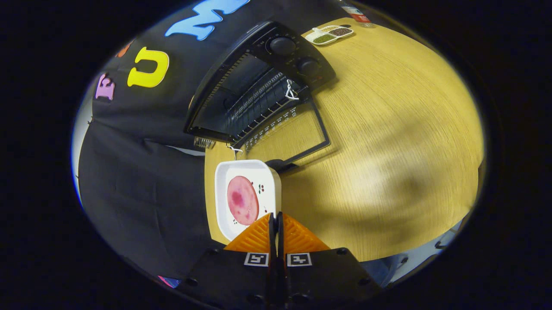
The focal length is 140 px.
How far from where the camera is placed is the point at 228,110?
403 mm

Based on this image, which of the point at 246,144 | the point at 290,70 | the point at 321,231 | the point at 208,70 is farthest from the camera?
the point at 208,70

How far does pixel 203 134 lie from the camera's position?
0.316m

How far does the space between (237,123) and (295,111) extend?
19.7 centimetres

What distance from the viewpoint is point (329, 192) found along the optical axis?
216 millimetres

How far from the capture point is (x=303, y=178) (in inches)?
9.96

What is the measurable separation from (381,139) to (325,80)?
0.510 feet

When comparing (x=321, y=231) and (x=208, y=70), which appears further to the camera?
(x=208, y=70)

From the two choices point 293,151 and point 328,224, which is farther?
point 293,151

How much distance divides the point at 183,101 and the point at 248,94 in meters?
0.535

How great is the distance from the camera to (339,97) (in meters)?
0.215

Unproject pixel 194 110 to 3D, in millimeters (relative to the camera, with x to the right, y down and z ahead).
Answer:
(-173, -119, 233)

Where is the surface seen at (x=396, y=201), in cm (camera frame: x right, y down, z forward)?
(16.3, 6.5, 13.9)

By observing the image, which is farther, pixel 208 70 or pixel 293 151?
pixel 208 70

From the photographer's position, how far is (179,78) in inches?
17.79

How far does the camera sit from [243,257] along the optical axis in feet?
0.196

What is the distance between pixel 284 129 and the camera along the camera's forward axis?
0.294 metres

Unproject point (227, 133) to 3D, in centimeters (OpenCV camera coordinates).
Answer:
(-14.2, -8.5, 35.7)

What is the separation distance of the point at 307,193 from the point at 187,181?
0.820 metres

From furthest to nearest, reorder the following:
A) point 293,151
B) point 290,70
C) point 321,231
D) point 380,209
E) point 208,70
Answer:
point 208,70
point 293,151
point 321,231
point 290,70
point 380,209

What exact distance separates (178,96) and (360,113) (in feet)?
2.780

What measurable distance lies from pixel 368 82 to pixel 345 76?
0.052 metres

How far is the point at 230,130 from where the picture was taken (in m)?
0.371
